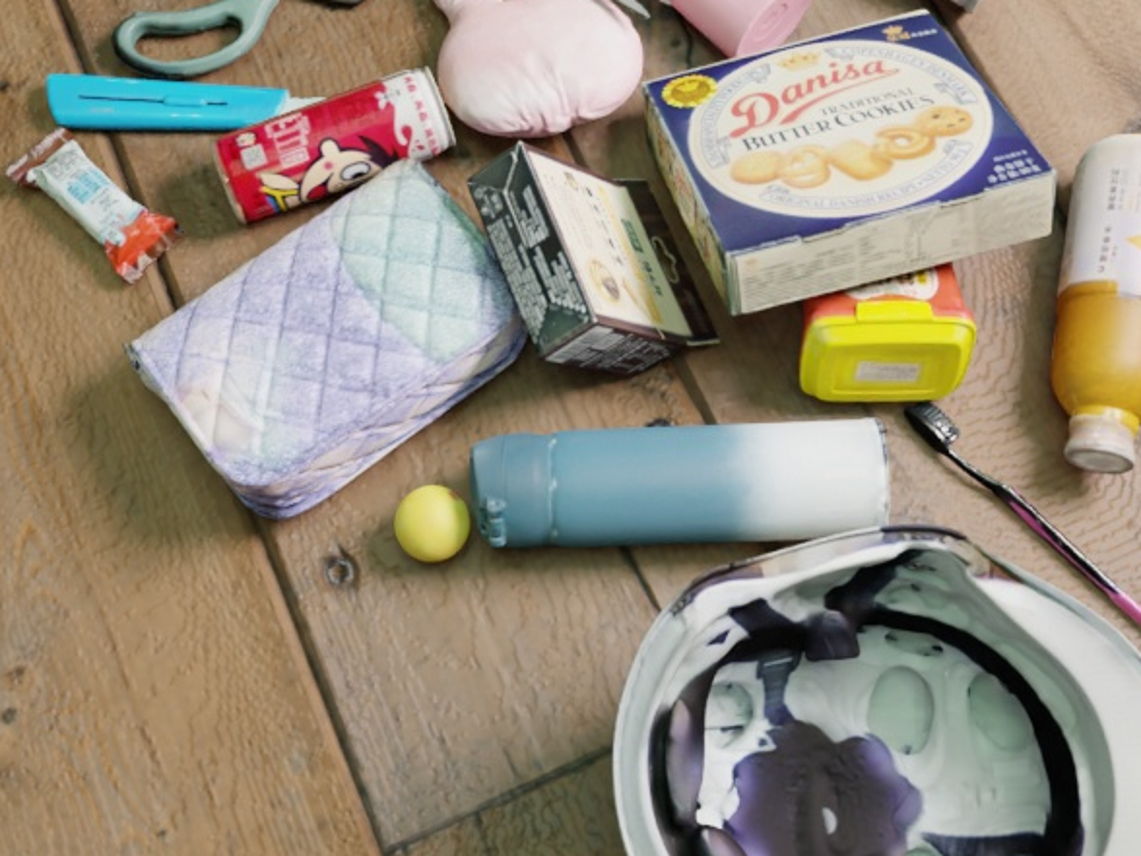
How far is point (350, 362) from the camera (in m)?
0.935
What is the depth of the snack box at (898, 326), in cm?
97.7
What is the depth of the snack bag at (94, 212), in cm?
103.3
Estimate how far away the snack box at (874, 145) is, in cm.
98.9
